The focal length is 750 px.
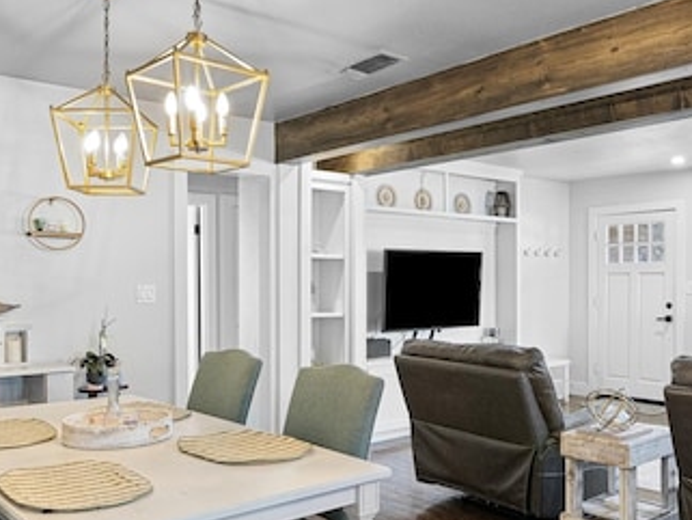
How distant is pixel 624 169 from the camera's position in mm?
7523

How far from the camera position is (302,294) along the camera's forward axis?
552 centimetres

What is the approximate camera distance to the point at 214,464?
2.25m

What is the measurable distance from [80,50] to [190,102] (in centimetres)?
187

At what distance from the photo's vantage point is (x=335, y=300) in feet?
19.6

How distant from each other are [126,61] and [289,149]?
57.0 inches

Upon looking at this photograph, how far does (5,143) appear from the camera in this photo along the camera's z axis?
14.2ft

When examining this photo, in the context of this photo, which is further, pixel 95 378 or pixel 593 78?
pixel 95 378

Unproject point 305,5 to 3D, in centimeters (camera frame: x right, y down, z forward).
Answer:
(-16, -104, 316)

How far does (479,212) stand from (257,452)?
5.37 metres

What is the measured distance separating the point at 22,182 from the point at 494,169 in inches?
174

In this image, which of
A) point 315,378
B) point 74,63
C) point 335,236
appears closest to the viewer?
point 315,378

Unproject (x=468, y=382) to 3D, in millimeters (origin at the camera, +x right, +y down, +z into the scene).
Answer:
(670, 668, 4013)

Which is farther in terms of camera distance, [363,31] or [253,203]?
[253,203]

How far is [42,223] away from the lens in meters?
4.38

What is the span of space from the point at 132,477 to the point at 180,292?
287cm

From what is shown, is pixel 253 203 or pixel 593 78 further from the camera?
pixel 253 203

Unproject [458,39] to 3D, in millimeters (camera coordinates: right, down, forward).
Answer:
(532, -1026, 3546)

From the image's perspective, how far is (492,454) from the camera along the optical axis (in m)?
4.00

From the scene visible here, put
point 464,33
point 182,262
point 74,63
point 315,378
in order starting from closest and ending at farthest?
point 315,378 → point 464,33 → point 74,63 → point 182,262

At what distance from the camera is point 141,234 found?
4765mm

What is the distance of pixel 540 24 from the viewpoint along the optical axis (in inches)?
130

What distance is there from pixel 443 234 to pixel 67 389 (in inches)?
155
